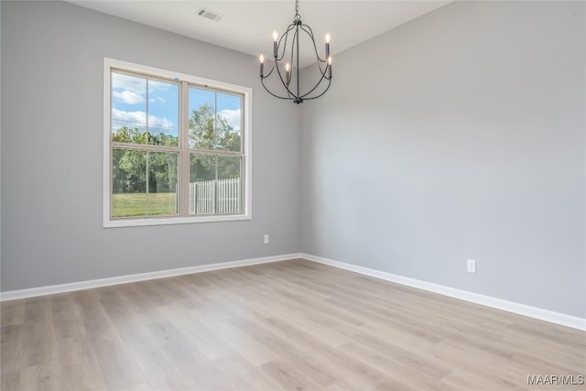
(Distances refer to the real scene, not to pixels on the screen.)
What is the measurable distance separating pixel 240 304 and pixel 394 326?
1428 millimetres

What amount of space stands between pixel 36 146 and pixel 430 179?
4197mm

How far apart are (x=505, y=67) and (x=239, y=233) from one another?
3715 millimetres

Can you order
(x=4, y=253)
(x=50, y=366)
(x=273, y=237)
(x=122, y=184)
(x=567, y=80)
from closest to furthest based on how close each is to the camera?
(x=50, y=366) → (x=567, y=80) → (x=4, y=253) → (x=122, y=184) → (x=273, y=237)

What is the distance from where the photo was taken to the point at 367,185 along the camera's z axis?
4387mm

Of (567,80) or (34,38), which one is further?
(34,38)

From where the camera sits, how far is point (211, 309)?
9.95 feet

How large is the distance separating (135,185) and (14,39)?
71.6 inches

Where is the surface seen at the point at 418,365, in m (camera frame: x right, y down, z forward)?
(0.79, 1.07, 2.06)

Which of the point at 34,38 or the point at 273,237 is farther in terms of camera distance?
the point at 273,237

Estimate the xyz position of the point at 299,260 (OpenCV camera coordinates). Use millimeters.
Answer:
(109, 1035, 5230)

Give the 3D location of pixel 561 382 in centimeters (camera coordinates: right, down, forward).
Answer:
(157, 109, 192)

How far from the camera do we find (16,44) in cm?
326

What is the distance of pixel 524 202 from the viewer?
2.96m

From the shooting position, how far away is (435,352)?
7.32ft

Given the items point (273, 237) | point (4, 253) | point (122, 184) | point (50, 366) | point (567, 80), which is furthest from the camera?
point (273, 237)

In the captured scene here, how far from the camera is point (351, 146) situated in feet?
15.1

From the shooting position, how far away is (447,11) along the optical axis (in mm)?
3492

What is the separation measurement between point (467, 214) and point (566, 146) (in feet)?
3.27

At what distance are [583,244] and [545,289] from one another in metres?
0.49

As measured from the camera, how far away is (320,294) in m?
3.54

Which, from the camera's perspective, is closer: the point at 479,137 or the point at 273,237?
the point at 479,137

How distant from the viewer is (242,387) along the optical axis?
183 centimetres
